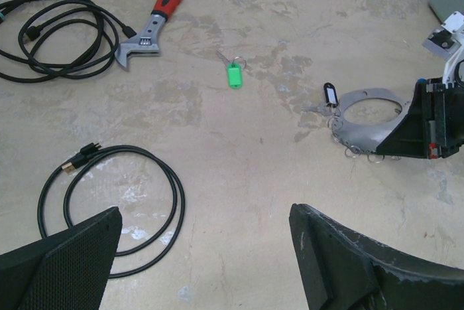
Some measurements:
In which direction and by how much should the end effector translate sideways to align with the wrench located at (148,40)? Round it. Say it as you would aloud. Left by eleven centimetres.
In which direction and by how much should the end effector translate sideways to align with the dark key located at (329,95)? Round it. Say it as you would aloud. Right by eighteen centimetres.
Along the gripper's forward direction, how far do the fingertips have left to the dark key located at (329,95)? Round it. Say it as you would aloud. Thirty-two centimetres.
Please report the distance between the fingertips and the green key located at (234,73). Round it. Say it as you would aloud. Thirty-six centimetres.
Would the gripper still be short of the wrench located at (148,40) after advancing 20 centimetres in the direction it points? Yes.
